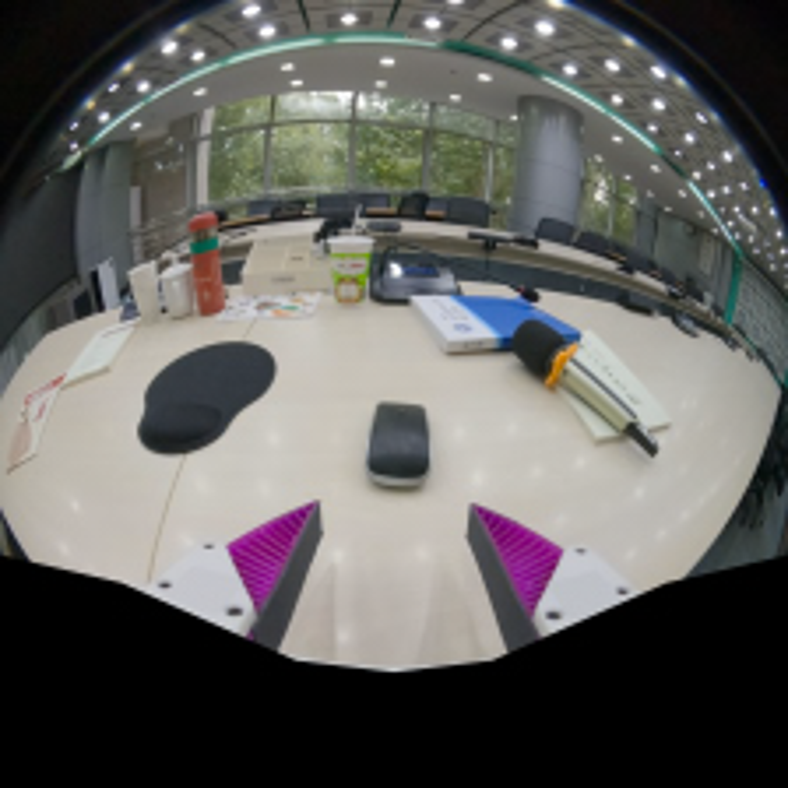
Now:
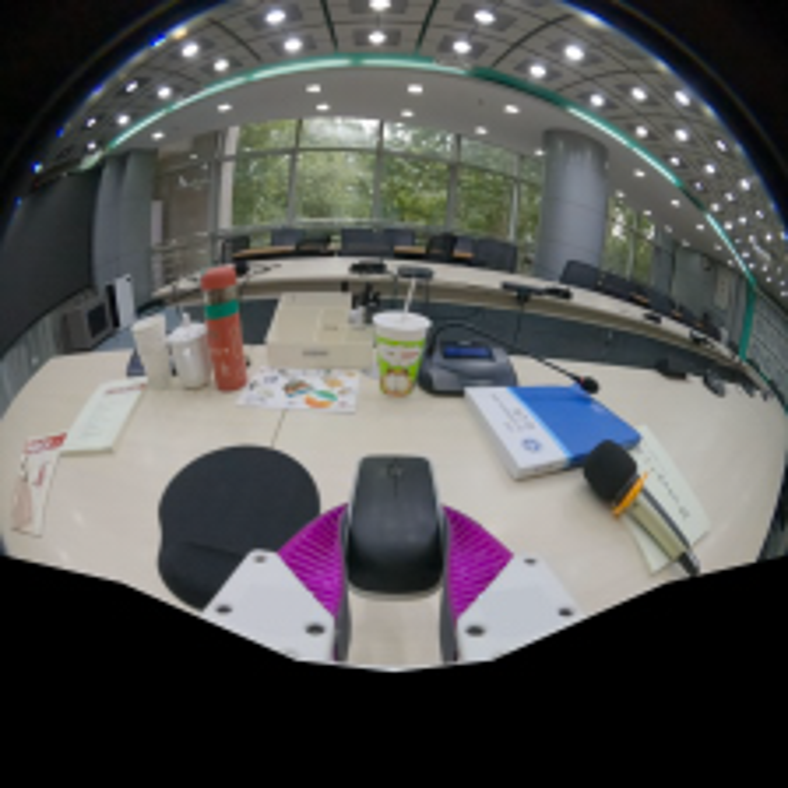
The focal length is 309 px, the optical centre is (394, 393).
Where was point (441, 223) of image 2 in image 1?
[417, 187]
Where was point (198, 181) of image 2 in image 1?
[174, 163]
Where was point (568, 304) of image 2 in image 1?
[534, 252]
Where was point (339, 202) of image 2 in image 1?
[315, 172]
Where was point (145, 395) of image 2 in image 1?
[138, 330]
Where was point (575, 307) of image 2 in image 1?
[541, 255]
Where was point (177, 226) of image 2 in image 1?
[155, 209]
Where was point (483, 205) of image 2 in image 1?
[461, 170]
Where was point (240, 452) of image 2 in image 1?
[216, 346]
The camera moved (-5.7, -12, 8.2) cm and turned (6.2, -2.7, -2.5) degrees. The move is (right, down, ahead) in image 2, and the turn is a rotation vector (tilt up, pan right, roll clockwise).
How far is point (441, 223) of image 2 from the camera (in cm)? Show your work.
In image 1: (417, 187)
Lens distortion: too large to triangulate
Depth ≈ 452.8 cm
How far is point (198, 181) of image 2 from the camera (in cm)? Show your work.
In image 1: (174, 163)
Lens distortion: too large to triangulate
Depth ≈ 328.8 cm
